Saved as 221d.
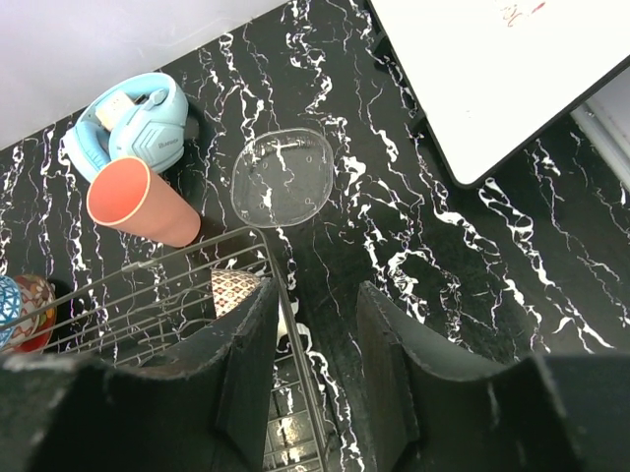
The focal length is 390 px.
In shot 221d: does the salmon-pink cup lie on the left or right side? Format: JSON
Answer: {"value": "left"}
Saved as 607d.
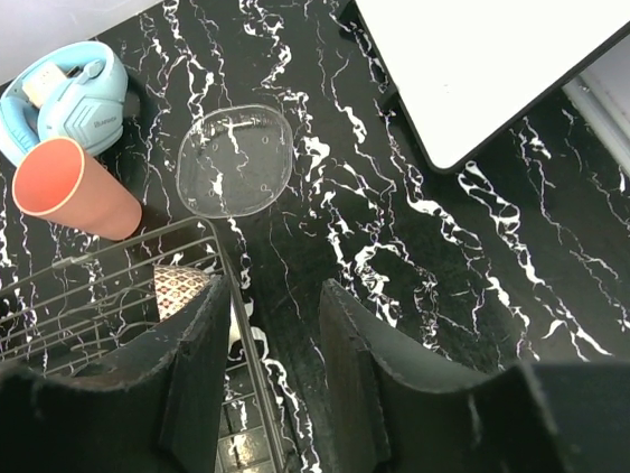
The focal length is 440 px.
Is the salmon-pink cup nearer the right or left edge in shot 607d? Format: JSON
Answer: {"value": "left"}
